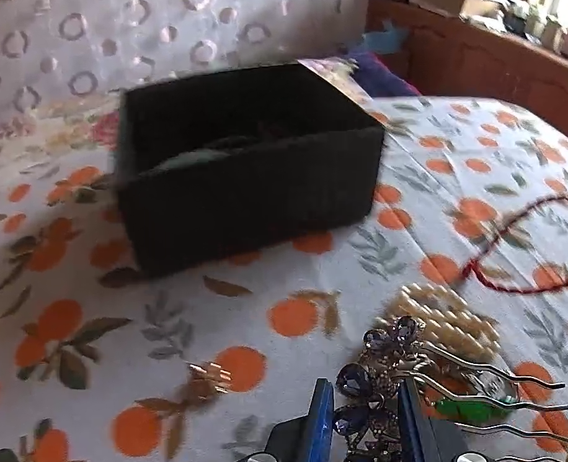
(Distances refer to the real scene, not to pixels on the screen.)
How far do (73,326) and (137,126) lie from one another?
5.52 inches

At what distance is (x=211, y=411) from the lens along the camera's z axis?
0.131 m

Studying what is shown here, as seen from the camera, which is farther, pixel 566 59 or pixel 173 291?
pixel 566 59

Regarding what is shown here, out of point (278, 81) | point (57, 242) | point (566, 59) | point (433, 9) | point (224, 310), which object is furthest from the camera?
point (433, 9)

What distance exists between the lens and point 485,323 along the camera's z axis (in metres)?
0.146

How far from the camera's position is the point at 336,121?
218 mm

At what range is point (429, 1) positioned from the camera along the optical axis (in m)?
1.558

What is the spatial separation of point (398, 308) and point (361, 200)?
0.212 ft

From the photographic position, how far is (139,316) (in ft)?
0.545

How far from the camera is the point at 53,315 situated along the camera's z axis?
0.168 metres

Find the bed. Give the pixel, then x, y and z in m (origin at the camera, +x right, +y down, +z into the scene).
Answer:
[77,344], at (-0.100, 0.047, 0.155)

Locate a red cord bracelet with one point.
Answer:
(528, 245)

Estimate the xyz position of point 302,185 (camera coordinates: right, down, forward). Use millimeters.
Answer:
(8, -21, 179)

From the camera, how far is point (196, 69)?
6.325ft

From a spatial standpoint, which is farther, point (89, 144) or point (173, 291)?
point (89, 144)

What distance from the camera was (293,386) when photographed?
13.8 cm

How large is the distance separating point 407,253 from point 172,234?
0.118 metres

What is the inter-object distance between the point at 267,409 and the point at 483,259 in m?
0.139

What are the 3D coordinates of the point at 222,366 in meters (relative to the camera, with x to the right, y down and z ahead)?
(-0.026, 0.053, 0.146)

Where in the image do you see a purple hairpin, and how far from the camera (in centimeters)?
(374, 431), 10.5 centimeters
